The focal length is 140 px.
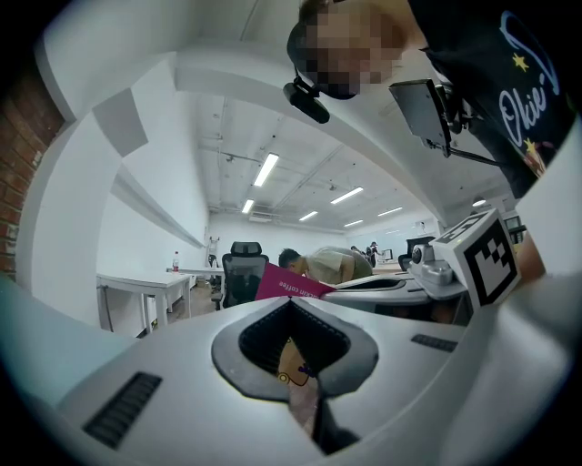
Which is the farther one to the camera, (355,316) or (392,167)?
(392,167)

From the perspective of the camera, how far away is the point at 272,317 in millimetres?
82

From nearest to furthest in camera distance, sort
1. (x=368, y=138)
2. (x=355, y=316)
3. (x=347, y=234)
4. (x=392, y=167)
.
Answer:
(x=355, y=316) < (x=368, y=138) < (x=392, y=167) < (x=347, y=234)

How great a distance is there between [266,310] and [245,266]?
1.500m

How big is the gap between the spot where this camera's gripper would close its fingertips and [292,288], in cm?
3.7

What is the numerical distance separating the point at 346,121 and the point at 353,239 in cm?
501.7

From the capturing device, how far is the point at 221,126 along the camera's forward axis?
203.0 centimetres

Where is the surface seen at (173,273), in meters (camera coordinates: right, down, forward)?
(-1.138, 0.435, 1.056)

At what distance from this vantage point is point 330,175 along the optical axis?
360.6 centimetres

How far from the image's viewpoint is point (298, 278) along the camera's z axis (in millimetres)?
145

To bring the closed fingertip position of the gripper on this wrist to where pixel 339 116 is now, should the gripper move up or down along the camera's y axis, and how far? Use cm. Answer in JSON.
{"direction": "up", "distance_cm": 111.2}

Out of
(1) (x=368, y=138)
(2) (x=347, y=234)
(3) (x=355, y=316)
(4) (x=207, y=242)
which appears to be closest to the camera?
(3) (x=355, y=316)

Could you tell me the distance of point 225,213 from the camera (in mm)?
5295

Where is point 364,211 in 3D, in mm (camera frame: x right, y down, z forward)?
(2907, -678, 5031)

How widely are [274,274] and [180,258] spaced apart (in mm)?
3481

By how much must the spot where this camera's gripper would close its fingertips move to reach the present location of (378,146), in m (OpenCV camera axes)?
(1.053, -1.040, 1.235)

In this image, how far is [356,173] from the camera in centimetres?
347.6

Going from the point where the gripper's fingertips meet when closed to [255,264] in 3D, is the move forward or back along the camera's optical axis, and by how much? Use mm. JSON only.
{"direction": "forward", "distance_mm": 1408}

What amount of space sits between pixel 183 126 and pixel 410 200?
270.85 inches

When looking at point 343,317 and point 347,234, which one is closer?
point 343,317

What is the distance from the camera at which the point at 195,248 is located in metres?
3.961

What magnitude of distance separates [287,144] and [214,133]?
5.034 feet

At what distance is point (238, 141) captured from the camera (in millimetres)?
2517

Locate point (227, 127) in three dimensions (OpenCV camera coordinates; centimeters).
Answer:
(-120.2, -193.0, 214.2)

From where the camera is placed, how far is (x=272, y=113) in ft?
6.568

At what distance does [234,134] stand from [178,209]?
179.6cm
